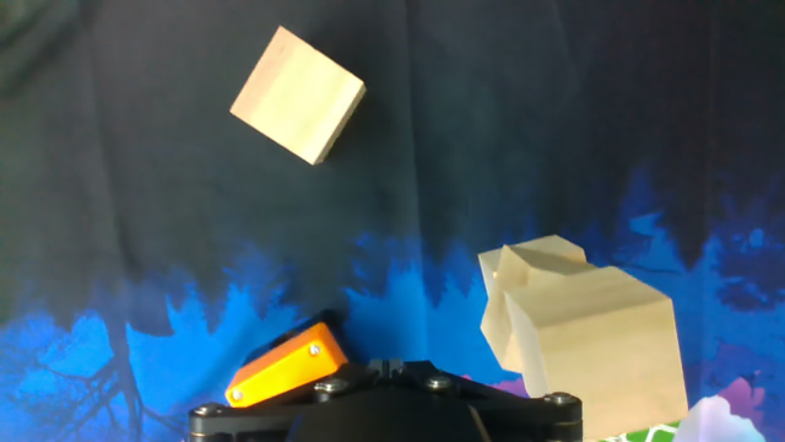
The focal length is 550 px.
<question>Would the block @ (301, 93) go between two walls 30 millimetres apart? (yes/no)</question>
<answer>No</answer>
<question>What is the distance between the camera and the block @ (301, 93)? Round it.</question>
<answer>About 13 inches</answer>
